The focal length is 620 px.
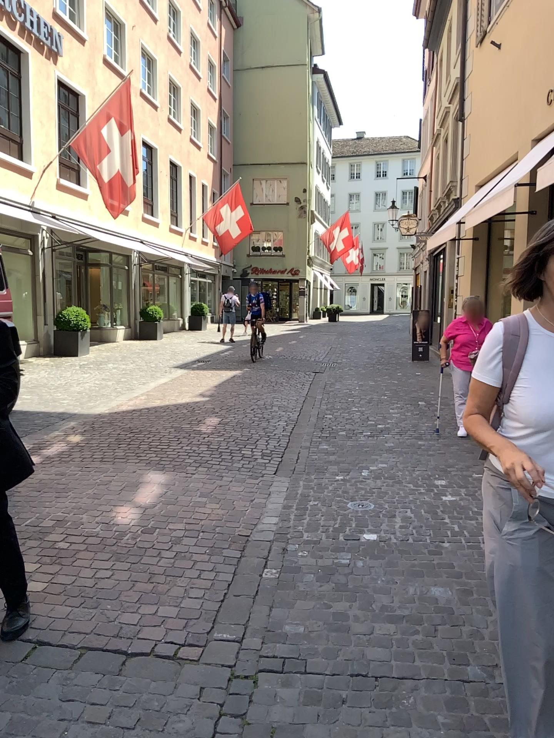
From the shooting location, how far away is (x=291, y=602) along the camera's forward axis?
308 centimetres

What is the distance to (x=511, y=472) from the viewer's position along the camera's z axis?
5.43 ft

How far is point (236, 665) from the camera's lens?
256 centimetres

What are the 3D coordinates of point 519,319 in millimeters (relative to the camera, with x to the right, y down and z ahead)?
(706, -137, 1802)

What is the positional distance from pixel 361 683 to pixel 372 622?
18.0 inches

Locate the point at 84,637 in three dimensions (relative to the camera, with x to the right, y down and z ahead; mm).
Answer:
(-860, 1196, 2721)

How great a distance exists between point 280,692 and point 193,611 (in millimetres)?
716

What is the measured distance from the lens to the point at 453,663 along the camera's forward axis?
2.55m

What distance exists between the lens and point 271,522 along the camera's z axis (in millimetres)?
4180

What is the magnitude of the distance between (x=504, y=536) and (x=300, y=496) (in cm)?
300

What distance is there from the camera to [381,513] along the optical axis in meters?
4.30

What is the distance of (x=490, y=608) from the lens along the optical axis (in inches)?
116

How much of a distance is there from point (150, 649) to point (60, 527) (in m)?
1.50

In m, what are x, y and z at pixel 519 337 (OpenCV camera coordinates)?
(0.70, -0.09, 1.77)

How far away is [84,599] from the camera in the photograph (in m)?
3.04

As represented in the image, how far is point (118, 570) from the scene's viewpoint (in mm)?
3361
